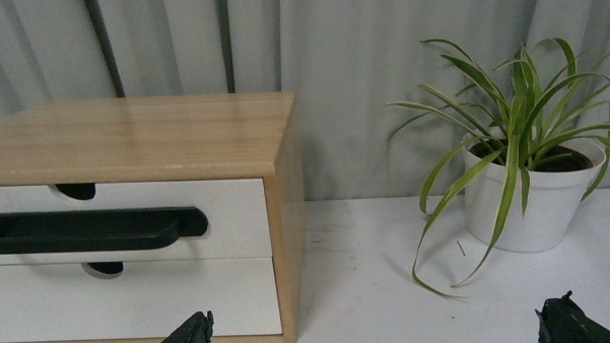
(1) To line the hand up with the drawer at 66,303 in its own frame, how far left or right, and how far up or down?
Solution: left by 268 mm / down by 201 mm
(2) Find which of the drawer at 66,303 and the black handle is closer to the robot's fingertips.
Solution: the black handle
